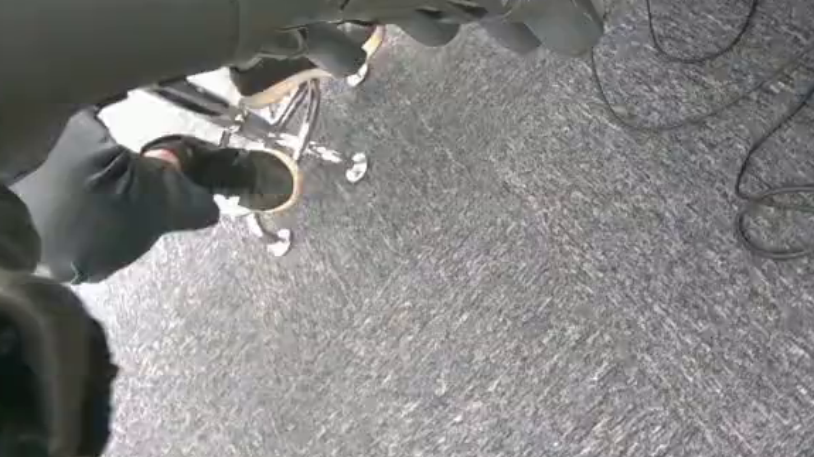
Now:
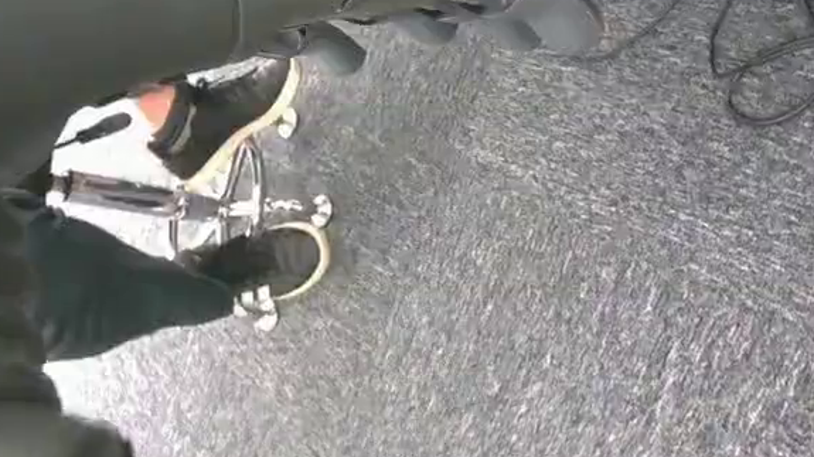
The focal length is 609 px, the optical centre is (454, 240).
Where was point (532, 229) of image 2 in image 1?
[526, 263]
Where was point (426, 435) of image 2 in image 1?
[372, 405]
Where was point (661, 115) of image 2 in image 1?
[676, 206]
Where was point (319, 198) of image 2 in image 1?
[358, 156]
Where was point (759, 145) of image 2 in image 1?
[749, 272]
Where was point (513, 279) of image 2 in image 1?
[492, 300]
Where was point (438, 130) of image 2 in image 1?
[481, 136]
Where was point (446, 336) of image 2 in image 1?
[420, 326]
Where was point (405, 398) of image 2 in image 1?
[367, 365]
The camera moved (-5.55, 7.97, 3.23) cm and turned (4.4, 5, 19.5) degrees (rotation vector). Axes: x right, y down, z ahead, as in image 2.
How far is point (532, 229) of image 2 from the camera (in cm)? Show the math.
Same point in image 1: (526, 263)
Lens distortion: small
Corrected for the turn = (526, 263) rotated by (-4.4, -5, -19.5) degrees = (485, 292)
Shift in y = 292 - 229 = 63 px
Pixels from centre = 292 - 240 = 52 px
Depth = (focal length * move down - pixels from centre * move ahead) / shift = (609 * 7.97 - 52 * 3.23) / 63 = (4853.73 - 167.96) / 63 = 4685.77 / 63 = 74.4 cm
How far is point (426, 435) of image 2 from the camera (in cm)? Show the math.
Same point in image 1: (372, 405)
Lens distortion: small
Corrected for the turn = (372, 405) rotated by (-4.4, -5, -19.5) degrees = (386, 486)
Shift in y = 486 - 435 = 51 px
Pixels from centre = 486 - 240 = 246 px
Depth = (focal length * move down - pixels from centre * move ahead) / shift = (609 * 7.97 - 246 * 3.23) / 51 = (4853.73 - 794.58) / 51 = 4059.15 / 51 = 79.6 cm
